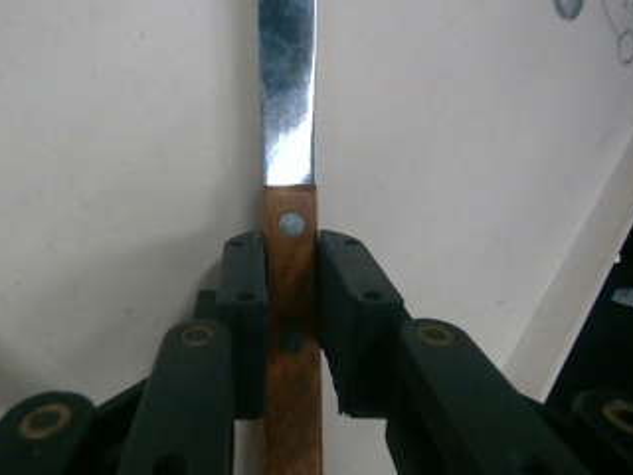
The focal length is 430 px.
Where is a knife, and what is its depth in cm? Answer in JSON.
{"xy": [291, 438], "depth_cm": 9.3}
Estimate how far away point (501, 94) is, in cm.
17.2
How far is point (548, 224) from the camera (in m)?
0.179
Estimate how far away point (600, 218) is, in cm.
18.7
